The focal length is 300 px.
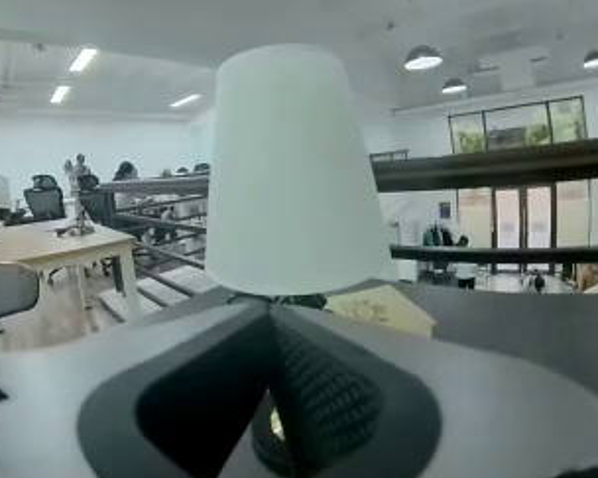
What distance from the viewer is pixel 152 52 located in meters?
1.885

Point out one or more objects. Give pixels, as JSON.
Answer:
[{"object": "shade", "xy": [288, 172]}]

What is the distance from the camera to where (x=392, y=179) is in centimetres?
67.2

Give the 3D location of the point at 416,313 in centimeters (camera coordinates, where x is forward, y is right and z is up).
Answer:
(43.0, 16.6, -11.1)

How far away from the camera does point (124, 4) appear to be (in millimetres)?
1572

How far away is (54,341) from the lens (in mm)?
1601

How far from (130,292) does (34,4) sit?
1980mm

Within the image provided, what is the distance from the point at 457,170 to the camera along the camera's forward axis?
1.921ft

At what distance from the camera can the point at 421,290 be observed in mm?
614

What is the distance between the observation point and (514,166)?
514 mm

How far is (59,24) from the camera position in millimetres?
1290

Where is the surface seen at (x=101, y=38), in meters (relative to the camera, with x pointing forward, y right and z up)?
(1.547, -1.456, 1.387)
